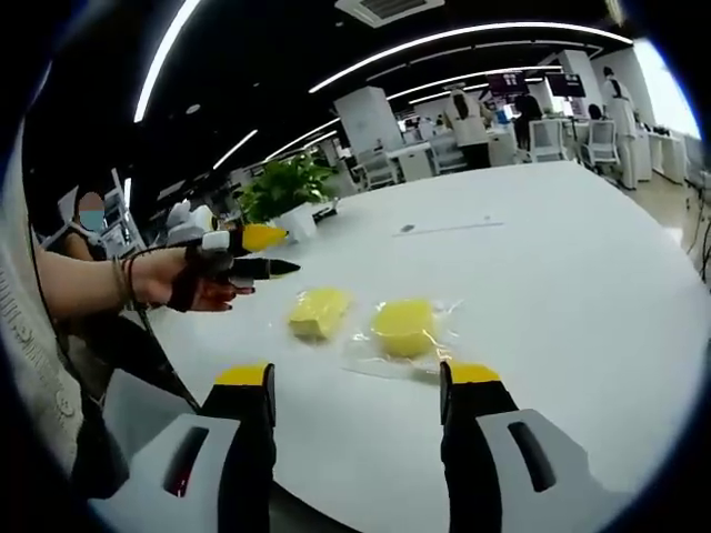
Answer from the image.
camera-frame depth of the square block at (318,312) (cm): 35.5
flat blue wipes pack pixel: Flat blue wipes pack not visible
